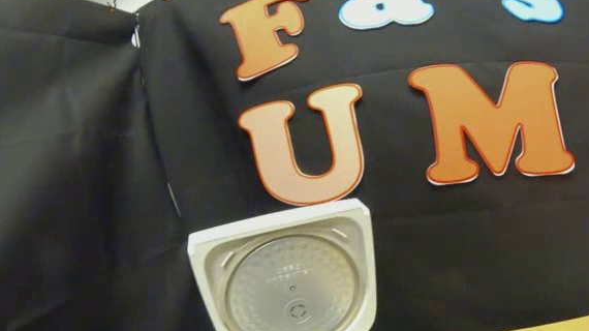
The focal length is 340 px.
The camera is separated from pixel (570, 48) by five hundred twenty-four millimetres.
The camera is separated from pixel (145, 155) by nine hundred twenty-two millimetres.
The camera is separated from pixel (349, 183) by seven hundred sixty-three millimetres.
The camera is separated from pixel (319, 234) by four hundred ten millimetres.
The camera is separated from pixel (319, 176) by eight hundred two millimetres.
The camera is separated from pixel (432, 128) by six hundred seventy-seven millimetres.
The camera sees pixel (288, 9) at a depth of eight hundred fifty-nine millimetres.
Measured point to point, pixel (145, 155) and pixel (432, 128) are seven hundred seventy-six millimetres apart.
